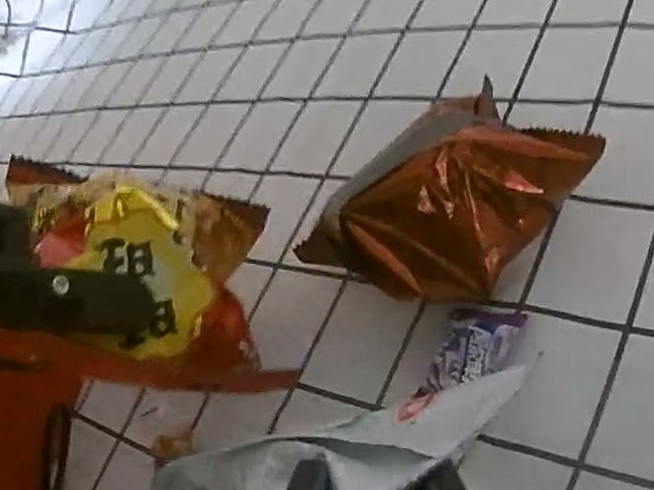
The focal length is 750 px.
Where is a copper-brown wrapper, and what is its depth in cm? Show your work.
Position in the image: (445, 208)
Edge pixels: (387, 147), (519, 252)
Size in the image = √((519 − 387)² + (252 − 147)²) = 169 px
True size ≈ 5.7 cm
Depth = focal length × true size ÷ size in the image = 750 × 5.7 ÷ 169 = 25.3 cm
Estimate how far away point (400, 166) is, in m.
0.244
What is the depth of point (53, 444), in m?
0.324
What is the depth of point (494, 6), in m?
0.345
